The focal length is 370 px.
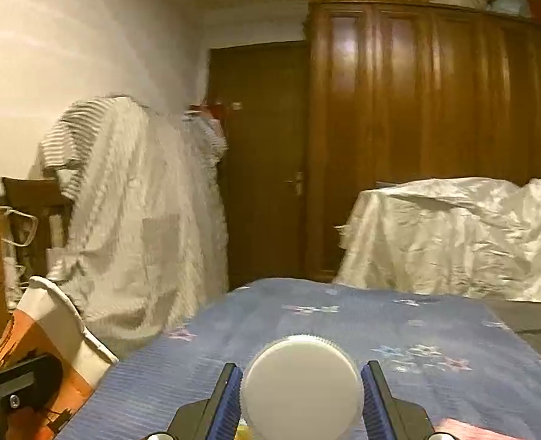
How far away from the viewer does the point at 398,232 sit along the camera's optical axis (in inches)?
69.58

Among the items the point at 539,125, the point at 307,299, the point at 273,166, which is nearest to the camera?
the point at 307,299

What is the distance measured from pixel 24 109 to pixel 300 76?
2.276 metres

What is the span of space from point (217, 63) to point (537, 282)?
328.2cm

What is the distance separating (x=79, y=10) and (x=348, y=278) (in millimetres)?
2377

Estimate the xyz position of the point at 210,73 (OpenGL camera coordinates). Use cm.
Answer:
(-60.6, 147.2, -347.0)

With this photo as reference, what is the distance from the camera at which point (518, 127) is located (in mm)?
2092

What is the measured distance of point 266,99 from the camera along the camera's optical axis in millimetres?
3244

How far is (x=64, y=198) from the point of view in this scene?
1.819 metres

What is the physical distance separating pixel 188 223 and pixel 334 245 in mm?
1002

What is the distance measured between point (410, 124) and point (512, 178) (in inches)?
31.38

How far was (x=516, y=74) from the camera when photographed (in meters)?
2.092

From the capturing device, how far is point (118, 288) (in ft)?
5.381

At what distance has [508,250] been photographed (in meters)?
1.535

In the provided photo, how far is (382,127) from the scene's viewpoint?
2443 millimetres

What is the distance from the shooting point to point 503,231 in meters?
1.595

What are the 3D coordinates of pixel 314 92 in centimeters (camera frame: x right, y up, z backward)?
(31.1, 95.6, -264.0)

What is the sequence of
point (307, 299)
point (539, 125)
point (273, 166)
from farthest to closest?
1. point (273, 166)
2. point (539, 125)
3. point (307, 299)

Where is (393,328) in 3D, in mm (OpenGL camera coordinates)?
(348, -303, -976)

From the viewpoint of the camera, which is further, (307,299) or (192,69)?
(192,69)

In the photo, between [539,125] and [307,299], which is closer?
[307,299]

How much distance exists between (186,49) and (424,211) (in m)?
2.696

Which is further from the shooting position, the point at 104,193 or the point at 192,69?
the point at 192,69
